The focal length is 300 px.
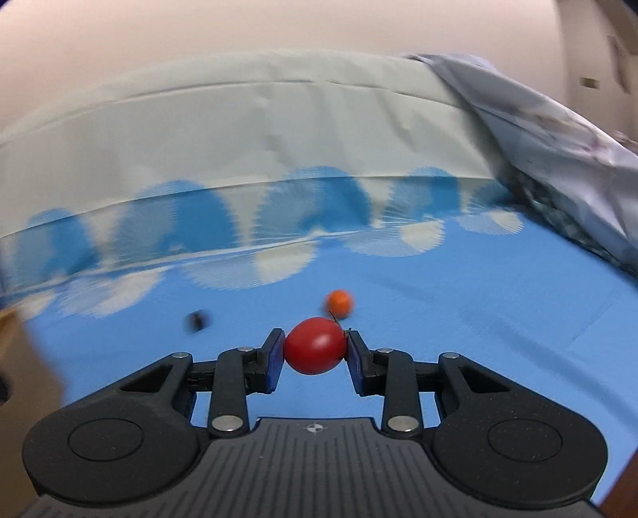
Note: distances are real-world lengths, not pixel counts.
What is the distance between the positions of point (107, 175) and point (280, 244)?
39.3cm

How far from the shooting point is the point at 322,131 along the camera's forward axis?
0.59m

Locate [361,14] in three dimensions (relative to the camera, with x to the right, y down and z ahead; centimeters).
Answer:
(13.0, -72.3, 62.0)

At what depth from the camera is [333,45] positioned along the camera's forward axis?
636 mm

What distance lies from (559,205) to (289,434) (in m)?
0.90

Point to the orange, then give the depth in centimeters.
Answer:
[340, 302], 39.3 centimeters

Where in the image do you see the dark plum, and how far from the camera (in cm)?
[196, 320], 38.3 cm

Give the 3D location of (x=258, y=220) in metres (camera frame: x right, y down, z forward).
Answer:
(-0.116, -0.094, 0.595)

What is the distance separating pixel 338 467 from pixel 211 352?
1.119ft

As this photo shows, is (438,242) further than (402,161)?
No

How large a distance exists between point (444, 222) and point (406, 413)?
0.70 meters

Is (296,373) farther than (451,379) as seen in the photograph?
Yes

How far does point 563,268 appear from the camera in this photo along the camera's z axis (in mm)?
463

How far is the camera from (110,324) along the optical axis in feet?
1.28

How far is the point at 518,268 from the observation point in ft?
1.56

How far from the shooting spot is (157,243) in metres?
0.54

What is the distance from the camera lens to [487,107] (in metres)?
0.64

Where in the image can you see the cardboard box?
(24,359)

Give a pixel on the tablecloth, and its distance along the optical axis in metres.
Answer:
(479, 311), 0.383 metres

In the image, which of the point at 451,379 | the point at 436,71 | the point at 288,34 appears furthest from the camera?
the point at 436,71

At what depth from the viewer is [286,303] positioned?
43.5cm
